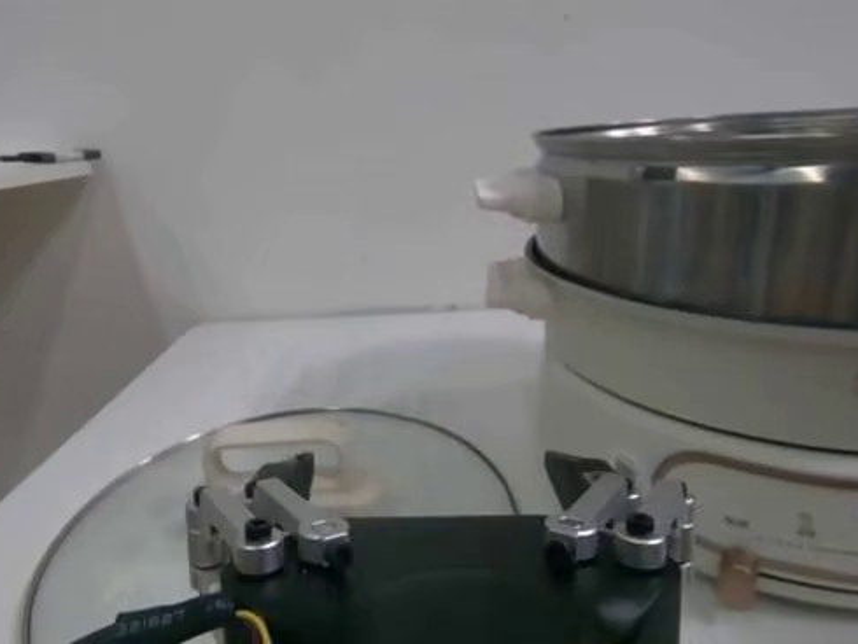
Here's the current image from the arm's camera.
### Tell me: the lid at pixel (401, 468) or the white side handle at pixel (522, 193), which is nearer the camera? Reply in plain English.
In the comparison between the lid at pixel (401, 468) and the white side handle at pixel (522, 193), the closer to the camera is the white side handle.

### how long is the white side handle at pixel (522, 193) actually, not in the image
Round it. Reply in plain English.
Measured end to end, the white side handle at pixel (522, 193) is approximately 0.05 m.

### How far is the white side handle at pixel (522, 193) from the lid at pixel (401, 468)? Round it. Reply in plain English.
The white side handle at pixel (522, 193) and the lid at pixel (401, 468) are 0.21 m apart.

